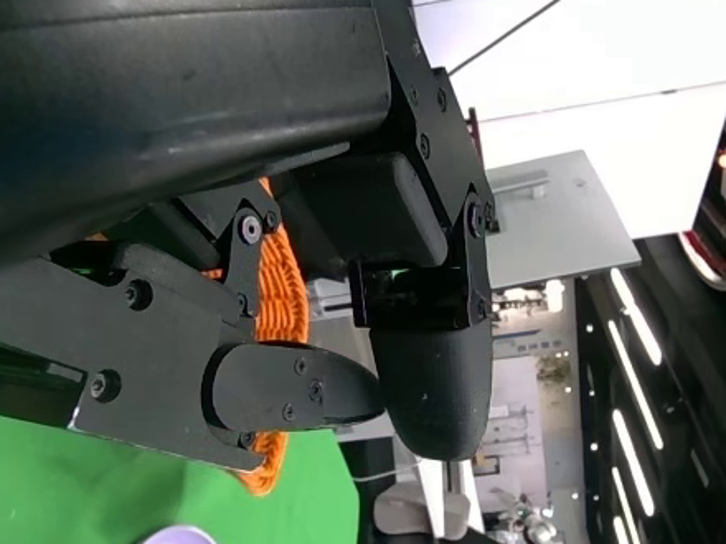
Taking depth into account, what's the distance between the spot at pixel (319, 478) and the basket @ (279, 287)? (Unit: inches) 12.8 in
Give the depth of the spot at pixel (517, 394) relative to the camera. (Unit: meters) 5.826 m
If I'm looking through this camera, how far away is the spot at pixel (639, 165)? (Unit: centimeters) 218.1 cm
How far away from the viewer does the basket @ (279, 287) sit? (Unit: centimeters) 49.4 cm
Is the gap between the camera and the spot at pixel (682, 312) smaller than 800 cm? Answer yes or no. Yes
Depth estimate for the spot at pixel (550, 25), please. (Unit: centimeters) 186.1 cm
